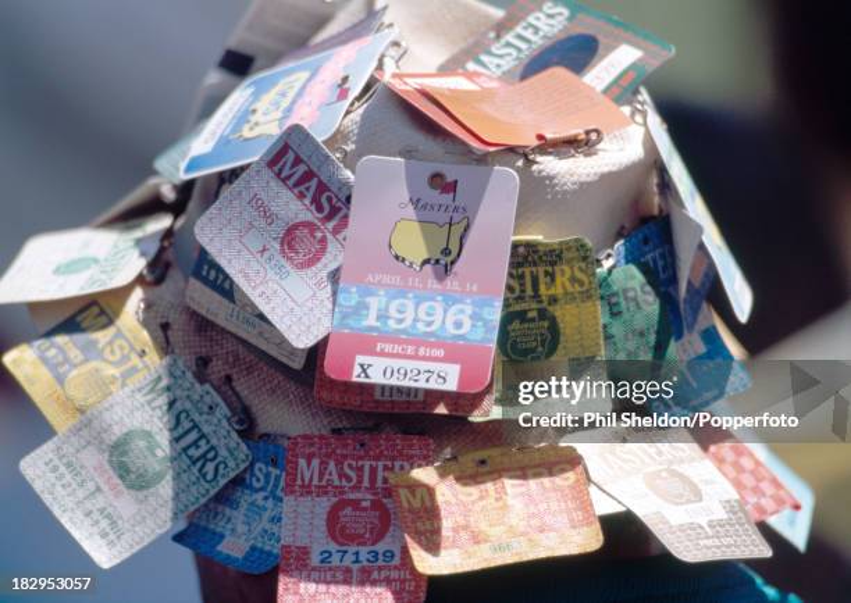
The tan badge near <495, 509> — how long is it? approximately 75 millimeters
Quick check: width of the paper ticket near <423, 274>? approximately 63 millimeters
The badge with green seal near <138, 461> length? approximately 84 millimeters
